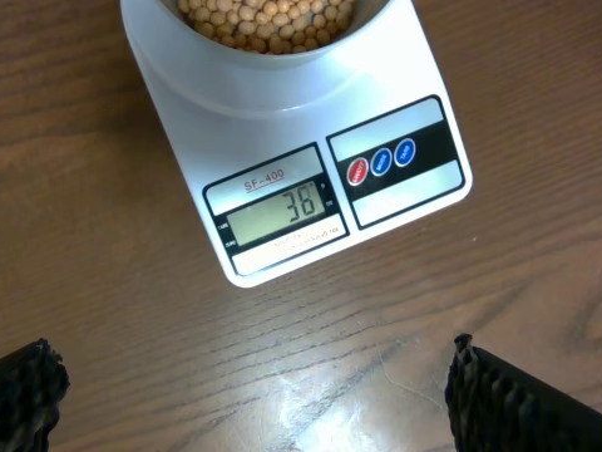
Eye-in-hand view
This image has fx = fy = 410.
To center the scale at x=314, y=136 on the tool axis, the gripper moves 0.031m right and 0.019m up.
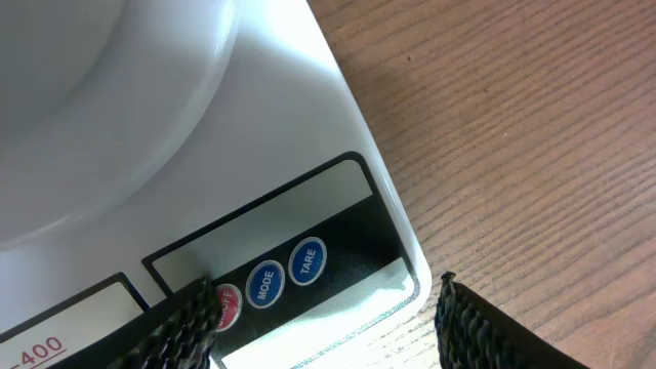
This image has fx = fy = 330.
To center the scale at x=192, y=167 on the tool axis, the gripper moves 0.036m left and 0.037m up.
